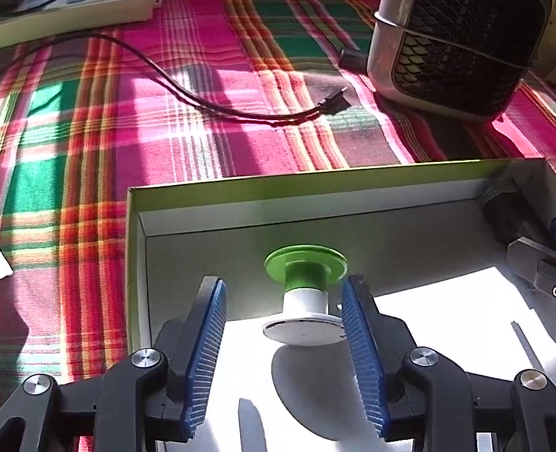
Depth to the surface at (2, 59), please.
23.8 cm
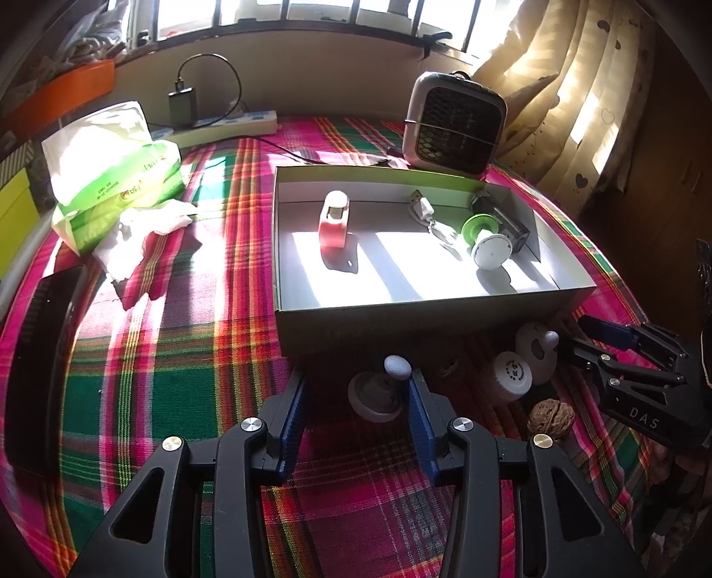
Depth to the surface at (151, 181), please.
17.9 cm
